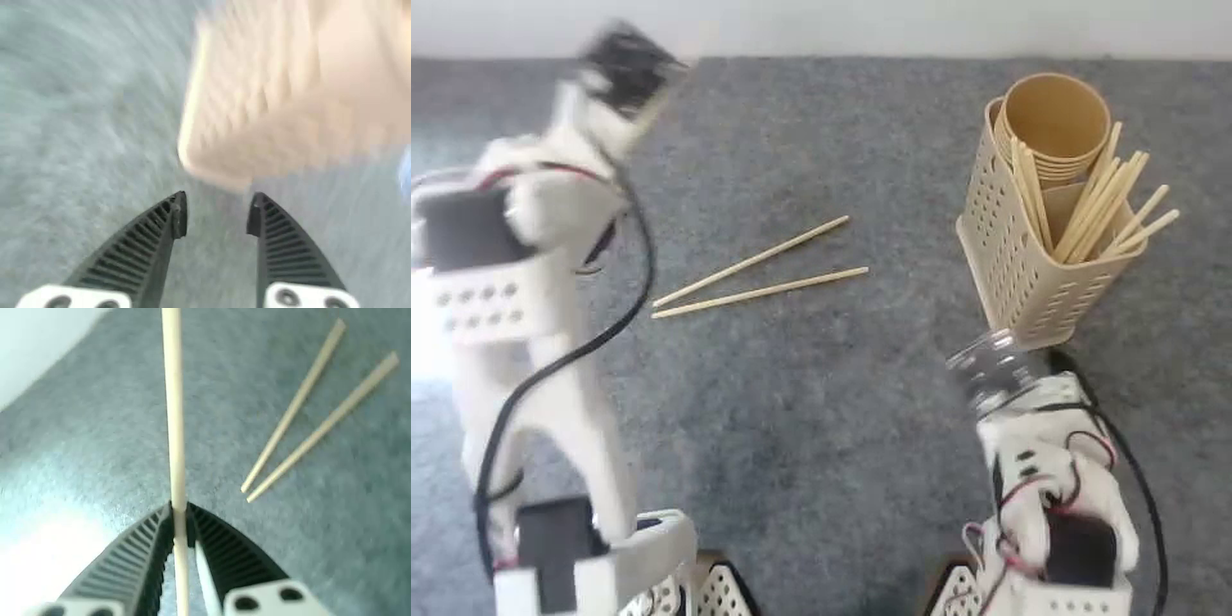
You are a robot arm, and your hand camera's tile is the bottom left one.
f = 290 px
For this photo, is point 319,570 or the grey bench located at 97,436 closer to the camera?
Point 319,570
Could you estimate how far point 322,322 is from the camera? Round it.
Around 29 centimetres
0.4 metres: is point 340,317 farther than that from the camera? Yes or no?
No
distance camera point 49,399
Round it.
Around 42 centimetres
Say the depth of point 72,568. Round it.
Around 38 centimetres
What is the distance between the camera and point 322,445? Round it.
Around 29 centimetres
